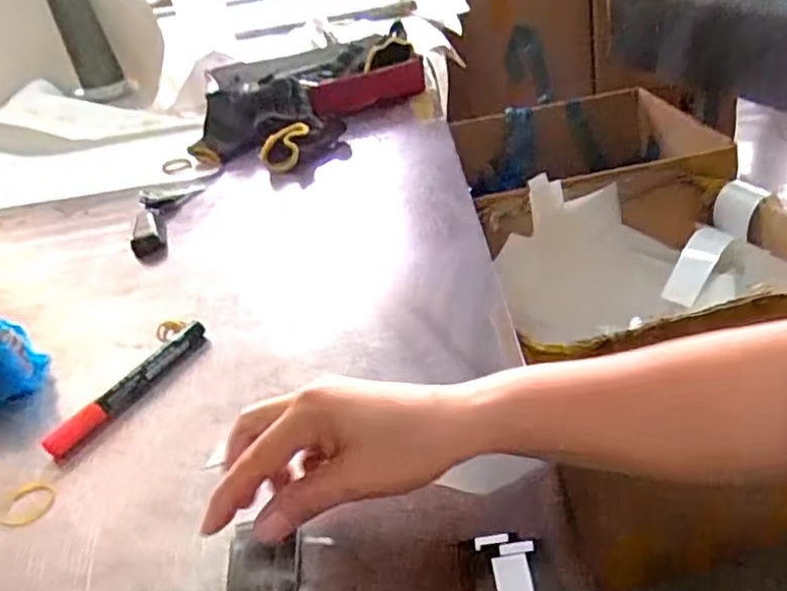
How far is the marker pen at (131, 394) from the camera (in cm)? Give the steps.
Edge pixels: (48, 454), (204, 328)
Real span parallel to the image plane ≈ 14.6 cm
Span in the image = √((204 − 48)² + (454 − 328)²) = 201 px
Focal length ≈ 660 px
Depth = focal length × real span / span in the image = 660 × 14.6 / 201 = 47.9 cm
